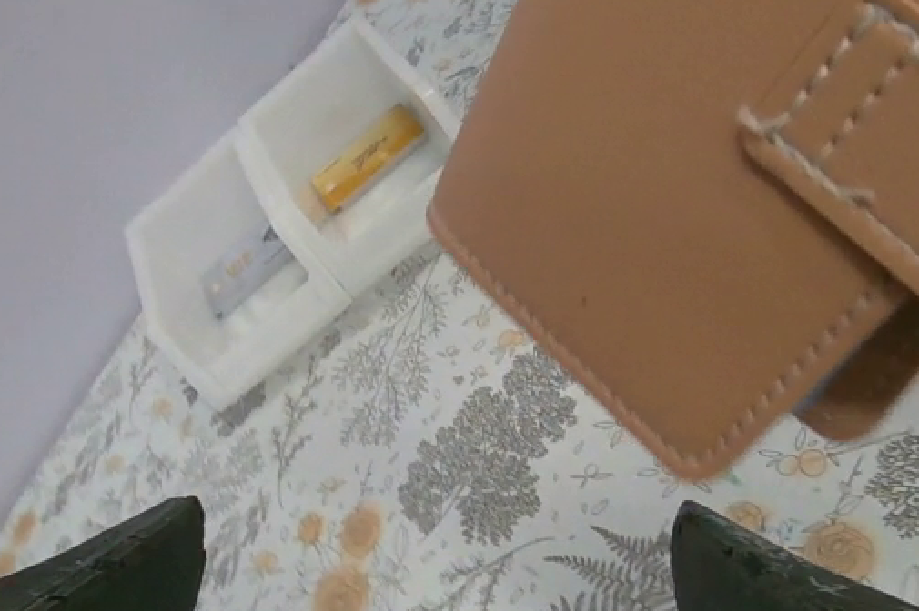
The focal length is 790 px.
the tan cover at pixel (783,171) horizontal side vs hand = Right
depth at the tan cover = 9.2 cm
